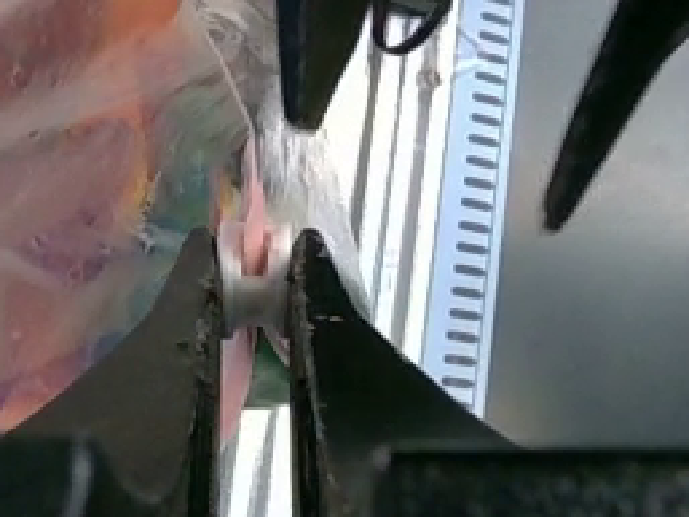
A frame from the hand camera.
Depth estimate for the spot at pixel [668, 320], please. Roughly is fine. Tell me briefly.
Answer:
The distance from the camera to the spot at pixel [668, 320] is 60 centimetres.
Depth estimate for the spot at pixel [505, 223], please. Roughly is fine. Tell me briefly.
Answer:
The distance from the camera to the spot at pixel [505, 223] is 55 centimetres.
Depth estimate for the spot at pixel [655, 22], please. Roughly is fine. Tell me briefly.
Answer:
The distance from the camera to the spot at pixel [655, 22] is 12 centimetres.
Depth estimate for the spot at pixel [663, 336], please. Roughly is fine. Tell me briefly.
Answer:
The distance from the camera to the spot at pixel [663, 336] is 60 centimetres.
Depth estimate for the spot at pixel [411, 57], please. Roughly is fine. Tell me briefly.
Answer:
The distance from the camera to the spot at pixel [411, 57] is 53 centimetres.
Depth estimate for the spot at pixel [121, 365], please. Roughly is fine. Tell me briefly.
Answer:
The distance from the camera to the spot at pixel [121, 365] is 10 centimetres.
